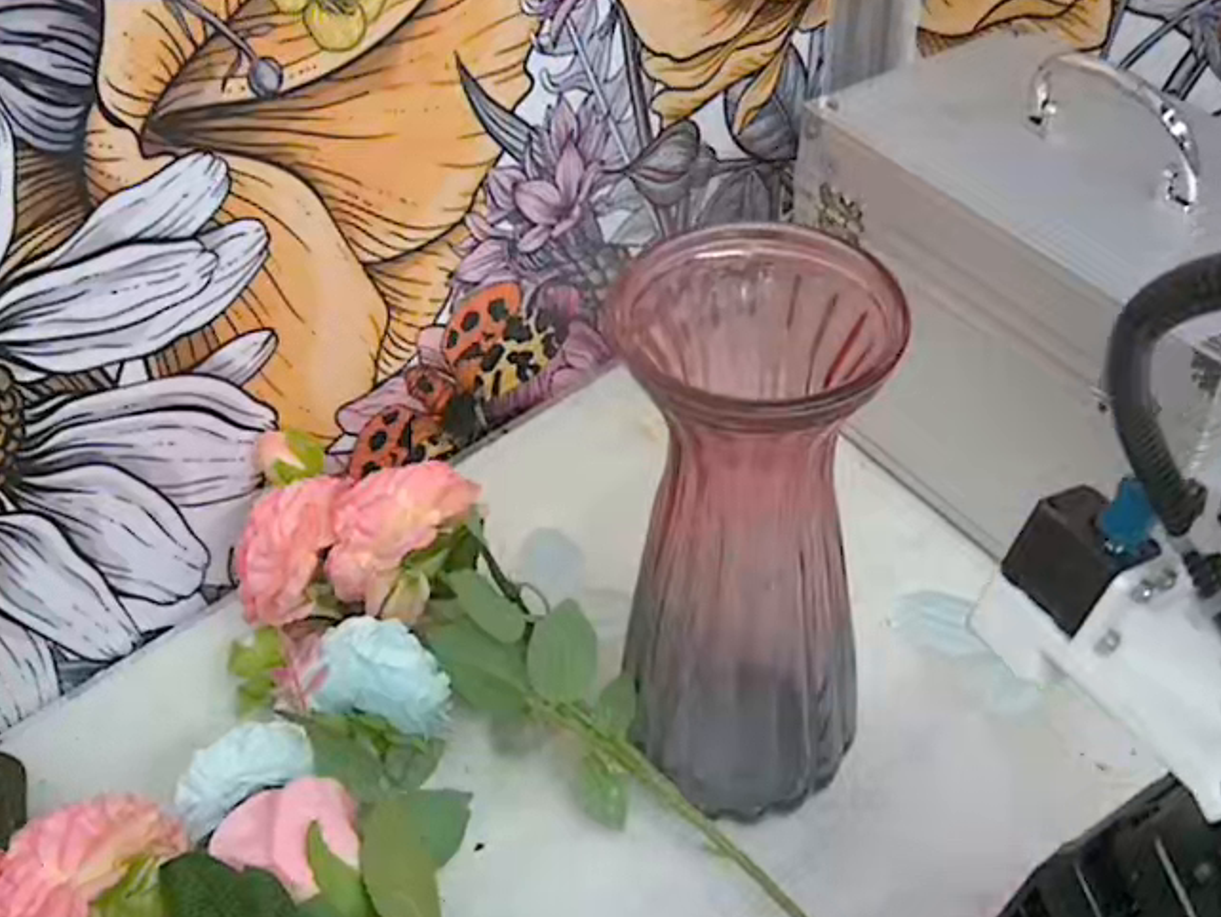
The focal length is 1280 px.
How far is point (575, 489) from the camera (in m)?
0.69
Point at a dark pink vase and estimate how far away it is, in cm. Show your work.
Position in the image: (748, 598)
Edges: (691, 800), (771, 225)
Span in pixels = sqrt((771 - 691)^2 + (800 - 225)^2) = 581 px
Actual span: about 21.9 cm
Distance from the camera = focal length * actual span / span in pixels = 1280 * 21.9 / 581 = 48.2 cm
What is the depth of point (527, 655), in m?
0.55
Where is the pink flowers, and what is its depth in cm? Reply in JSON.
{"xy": [77, 877], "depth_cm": 42.2}
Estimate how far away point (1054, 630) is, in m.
0.37
